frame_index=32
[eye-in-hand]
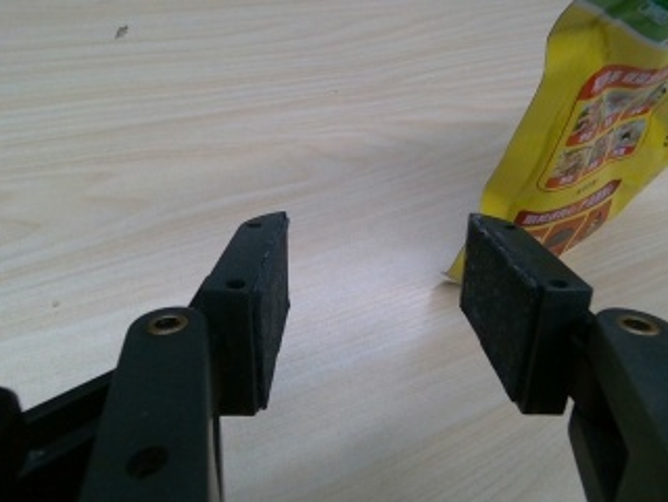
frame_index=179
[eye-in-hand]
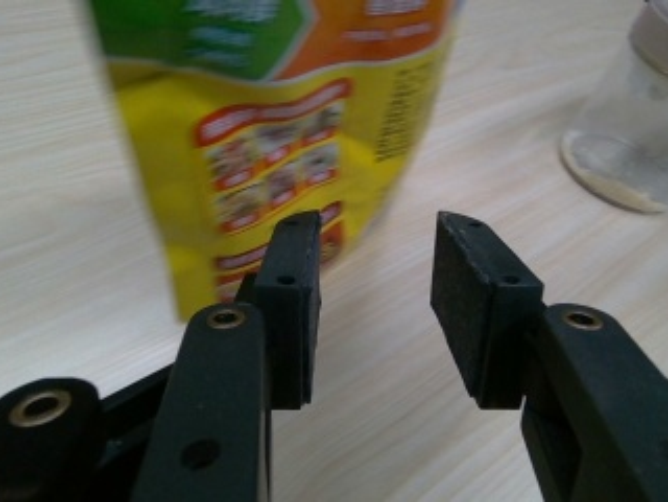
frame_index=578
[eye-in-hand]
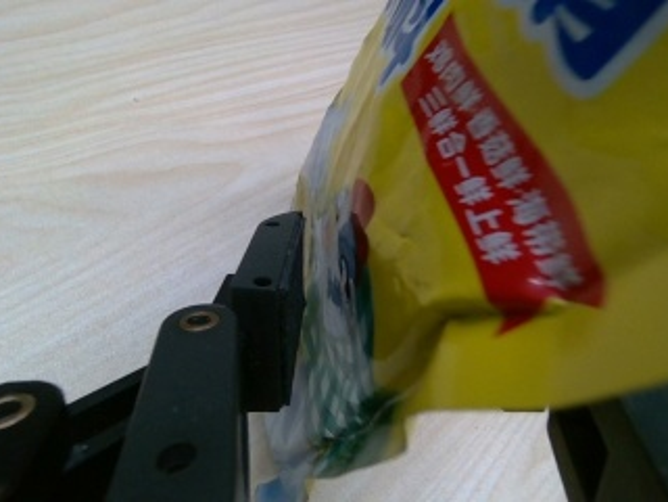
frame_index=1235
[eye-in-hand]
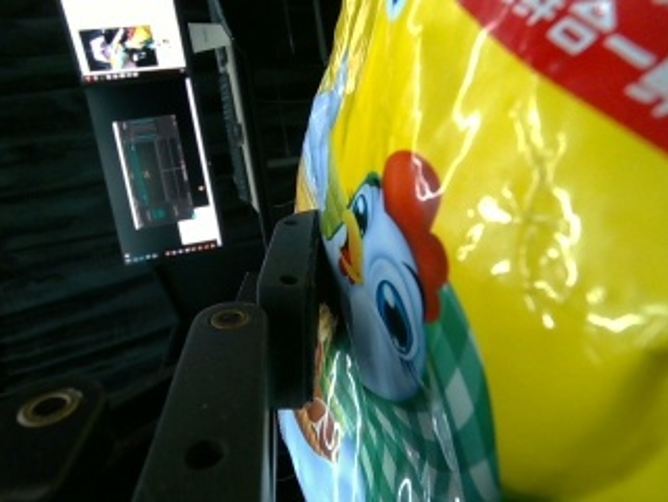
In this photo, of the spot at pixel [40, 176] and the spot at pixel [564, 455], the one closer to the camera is the spot at pixel [564, 455].
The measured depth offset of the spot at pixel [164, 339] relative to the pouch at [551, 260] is 205.2 centimeters.
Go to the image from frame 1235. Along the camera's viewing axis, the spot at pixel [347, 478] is 10.6 centimeters out.
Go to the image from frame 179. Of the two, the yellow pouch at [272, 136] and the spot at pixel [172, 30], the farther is the yellow pouch at [272, 136].
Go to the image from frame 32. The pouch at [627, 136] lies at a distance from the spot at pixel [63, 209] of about 21.3 centimeters.
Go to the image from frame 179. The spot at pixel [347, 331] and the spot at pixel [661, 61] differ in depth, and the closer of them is the spot at pixel [347, 331].
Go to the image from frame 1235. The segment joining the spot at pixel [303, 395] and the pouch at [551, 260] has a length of 6.3 centimeters.
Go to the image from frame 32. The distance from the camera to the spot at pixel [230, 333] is 7.9 centimeters.
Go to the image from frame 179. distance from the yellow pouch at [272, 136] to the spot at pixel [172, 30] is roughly 4.3 centimeters
